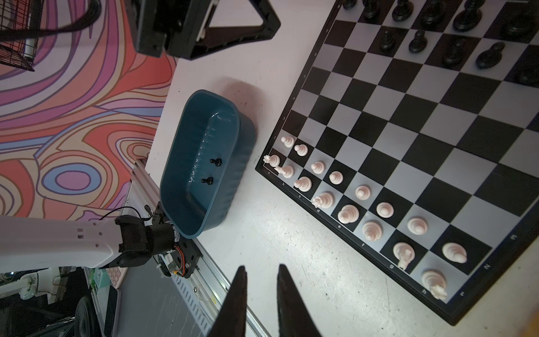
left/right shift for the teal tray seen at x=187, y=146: Left 15.6 centimeters
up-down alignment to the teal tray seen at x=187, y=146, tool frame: Down 6.0 centimeters
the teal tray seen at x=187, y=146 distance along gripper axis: 33.1 centimeters
